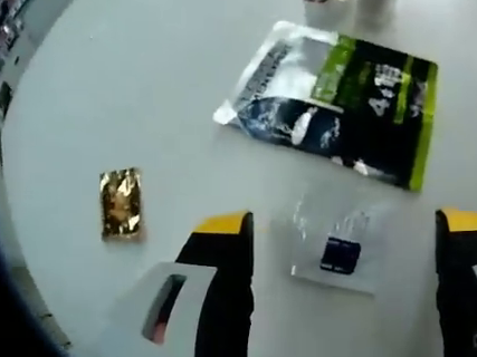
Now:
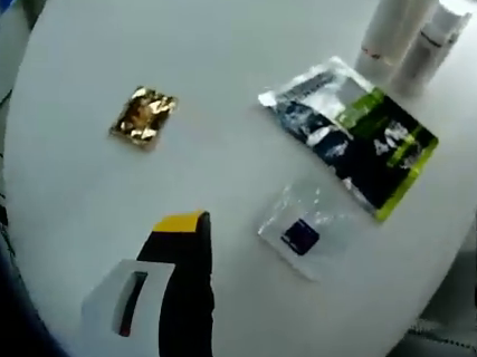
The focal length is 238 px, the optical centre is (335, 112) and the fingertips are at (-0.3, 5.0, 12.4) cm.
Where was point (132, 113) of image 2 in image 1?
[109, 207]
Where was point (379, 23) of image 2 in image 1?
out of view
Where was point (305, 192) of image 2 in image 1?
[320, 201]
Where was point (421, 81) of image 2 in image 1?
[389, 5]
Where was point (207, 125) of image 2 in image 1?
[180, 180]
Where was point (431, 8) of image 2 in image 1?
out of view
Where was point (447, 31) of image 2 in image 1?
out of view
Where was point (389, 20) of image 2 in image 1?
out of view
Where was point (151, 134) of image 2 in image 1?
[136, 221]
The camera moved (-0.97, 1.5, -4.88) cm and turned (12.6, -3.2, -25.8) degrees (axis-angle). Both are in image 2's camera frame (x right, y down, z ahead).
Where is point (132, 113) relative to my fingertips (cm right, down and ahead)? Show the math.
In image 1: (109, 207)
Lens distortion: too large to triangulate
Depth by eye ≈ 16.9 cm
Right of the camera ≈ -20.0 cm
Down from the camera ≈ 0.1 cm
From the fingertips = (right, down, depth) − fingertips = (-20.0, 0.1, 16.9) − (-0.3, 5.0, 12.4) = (-19.7, -4.9, 4.5) cm
Between the fingers? no
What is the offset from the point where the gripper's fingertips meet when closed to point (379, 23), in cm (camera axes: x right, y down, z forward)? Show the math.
In image 1: out of view, so can't triangulate
Depth by eye ≈ 22.7 cm
Right of the camera ≈ 4.4 cm
Down from the camera ≈ -9.0 cm
From the fingertips = (right, down, depth) − fingertips = (4.4, -9.0, 22.7) − (-0.3, 5.0, 12.4) = (4.7, -14.0, 10.3) cm
Between the fingers? no
